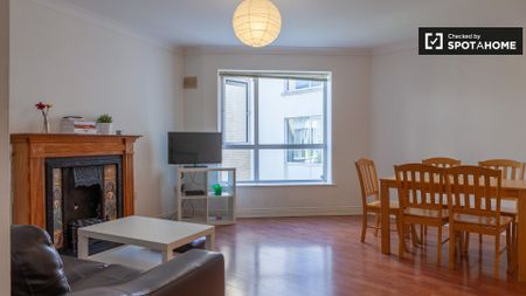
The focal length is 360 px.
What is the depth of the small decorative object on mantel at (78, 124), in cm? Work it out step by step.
Opposite edges: (60, 123), (96, 125)
Physical size ≈ 34.6 cm
Apparent size = sqrt((96 - 60)^2 + (125 - 123)^2) = 36 px
Distance = focal length * physical size / apparent size = 360 * 34.6 / 36 = 346.0 cm
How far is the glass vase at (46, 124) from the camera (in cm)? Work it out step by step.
Opposite edges: (45, 113), (46, 133)
Physical size ≈ 17.6 cm
Apparent size = sqrt((46 - 45)^2 + (133 - 113)^2) = 20 px
Distance = focal length * physical size / apparent size = 360 * 17.6 / 20 = 316.8 cm
